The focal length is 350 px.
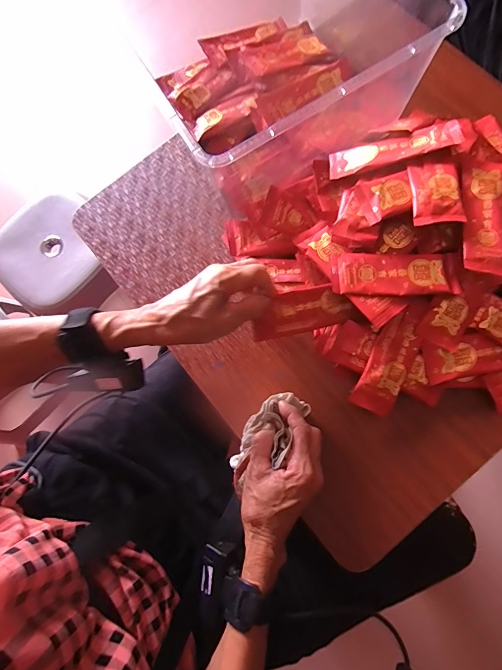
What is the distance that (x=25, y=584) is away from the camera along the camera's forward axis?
0.732 feet

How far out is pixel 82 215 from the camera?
498mm

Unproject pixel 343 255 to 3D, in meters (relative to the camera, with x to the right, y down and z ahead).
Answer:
(0.100, -0.084, 0.383)

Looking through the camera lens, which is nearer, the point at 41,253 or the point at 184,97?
the point at 184,97

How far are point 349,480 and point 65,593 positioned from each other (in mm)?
292

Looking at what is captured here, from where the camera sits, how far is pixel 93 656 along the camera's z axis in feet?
0.791

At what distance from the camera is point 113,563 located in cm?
31.4

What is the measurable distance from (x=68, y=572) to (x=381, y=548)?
0.303 metres

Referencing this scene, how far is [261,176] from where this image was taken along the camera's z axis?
45.3cm

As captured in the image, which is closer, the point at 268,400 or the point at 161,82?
the point at 268,400

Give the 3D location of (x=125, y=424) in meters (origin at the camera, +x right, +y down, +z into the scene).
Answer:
(-0.158, 0.113, 0.445)

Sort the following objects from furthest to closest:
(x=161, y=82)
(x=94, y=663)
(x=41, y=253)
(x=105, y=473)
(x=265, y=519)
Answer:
1. (x=41, y=253)
2. (x=161, y=82)
3. (x=105, y=473)
4. (x=265, y=519)
5. (x=94, y=663)

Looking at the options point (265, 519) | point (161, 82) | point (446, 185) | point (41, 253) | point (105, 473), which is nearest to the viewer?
point (265, 519)

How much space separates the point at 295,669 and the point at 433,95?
6.176 feet

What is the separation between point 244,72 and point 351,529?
59.5 centimetres

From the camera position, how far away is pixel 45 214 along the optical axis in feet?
2.573

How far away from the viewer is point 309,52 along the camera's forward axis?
50.2 cm

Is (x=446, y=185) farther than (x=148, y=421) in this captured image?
No

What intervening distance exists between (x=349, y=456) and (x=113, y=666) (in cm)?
28.6

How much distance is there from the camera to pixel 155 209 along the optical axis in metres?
0.493

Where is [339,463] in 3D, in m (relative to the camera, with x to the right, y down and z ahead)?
(0.105, 0.152, 0.408)

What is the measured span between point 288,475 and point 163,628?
0.179 meters

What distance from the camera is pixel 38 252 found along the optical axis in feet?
2.496
